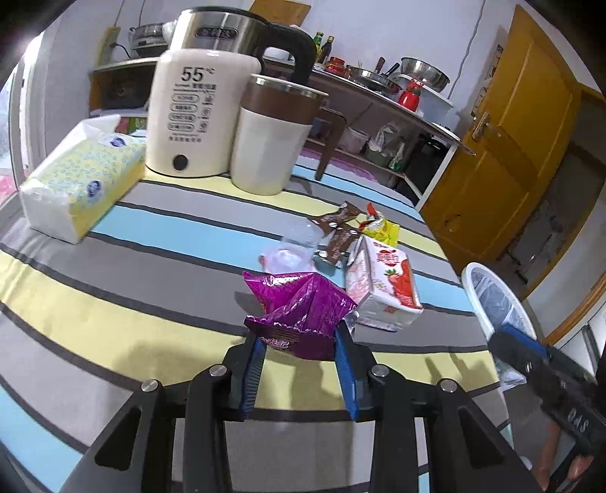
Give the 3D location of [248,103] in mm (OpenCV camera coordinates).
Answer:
(-54, -166, 194)

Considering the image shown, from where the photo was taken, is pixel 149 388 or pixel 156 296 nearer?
pixel 149 388

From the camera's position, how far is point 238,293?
0.16 m

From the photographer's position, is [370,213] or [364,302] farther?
[370,213]

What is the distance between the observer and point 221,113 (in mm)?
209

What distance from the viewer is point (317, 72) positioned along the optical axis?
0.62 meters

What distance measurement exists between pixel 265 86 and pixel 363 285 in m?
0.20

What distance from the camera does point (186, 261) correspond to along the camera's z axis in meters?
0.17

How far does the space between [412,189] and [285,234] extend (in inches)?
43.28

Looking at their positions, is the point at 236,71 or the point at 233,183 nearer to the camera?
the point at 236,71

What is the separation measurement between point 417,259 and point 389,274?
131 millimetres

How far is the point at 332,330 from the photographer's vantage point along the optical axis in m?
0.11

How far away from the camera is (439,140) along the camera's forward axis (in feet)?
3.48

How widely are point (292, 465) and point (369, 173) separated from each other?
1267 mm

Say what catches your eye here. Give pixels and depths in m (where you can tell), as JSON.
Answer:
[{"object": "yellow packet", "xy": [381, 228], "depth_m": 0.253}, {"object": "cream kettle", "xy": [189, 118], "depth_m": 0.197}, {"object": "clear plastic cup", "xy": [294, 250]}, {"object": "strawberry milk carton", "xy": [383, 284], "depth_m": 0.168}, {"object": "brown-and-cream mug", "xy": [269, 133], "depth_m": 0.209}, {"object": "tissue pack", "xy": [81, 178]}]

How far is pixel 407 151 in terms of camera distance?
1141 millimetres

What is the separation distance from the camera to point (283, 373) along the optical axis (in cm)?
13.1

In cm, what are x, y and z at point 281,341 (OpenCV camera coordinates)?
(-0.8, 3.5, 10.2)
